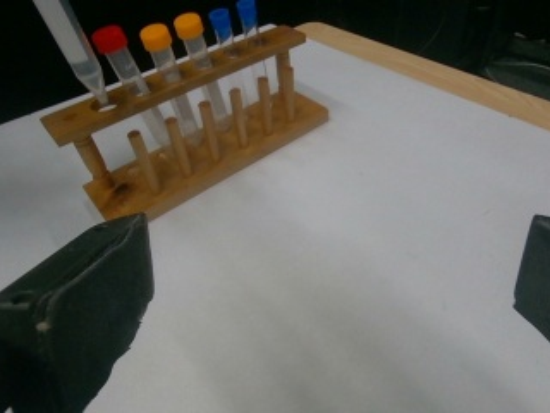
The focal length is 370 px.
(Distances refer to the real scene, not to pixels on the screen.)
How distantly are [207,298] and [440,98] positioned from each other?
340 millimetres

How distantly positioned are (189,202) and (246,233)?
64 millimetres

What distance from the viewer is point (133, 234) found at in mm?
78

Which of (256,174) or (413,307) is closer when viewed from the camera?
(413,307)

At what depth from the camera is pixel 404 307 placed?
0.24 metres

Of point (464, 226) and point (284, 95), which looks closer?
point (464, 226)

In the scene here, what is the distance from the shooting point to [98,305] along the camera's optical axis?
0.07m

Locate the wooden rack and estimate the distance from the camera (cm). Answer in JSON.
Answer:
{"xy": [189, 172], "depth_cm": 33.0}

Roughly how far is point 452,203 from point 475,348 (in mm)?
125

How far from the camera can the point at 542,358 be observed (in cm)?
21.1

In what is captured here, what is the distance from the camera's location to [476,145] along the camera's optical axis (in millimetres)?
353

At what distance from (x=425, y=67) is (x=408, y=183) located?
0.27 meters

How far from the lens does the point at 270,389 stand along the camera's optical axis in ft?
0.71

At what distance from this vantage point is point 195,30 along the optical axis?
0.963 feet

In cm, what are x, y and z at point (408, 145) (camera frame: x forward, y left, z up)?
(36.2, -13.2, 6.0)

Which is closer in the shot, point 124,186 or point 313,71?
point 124,186

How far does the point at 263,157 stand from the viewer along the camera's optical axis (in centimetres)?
36.7

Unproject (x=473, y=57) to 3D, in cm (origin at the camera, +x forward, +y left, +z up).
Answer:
(154.2, -84.9, 63.6)
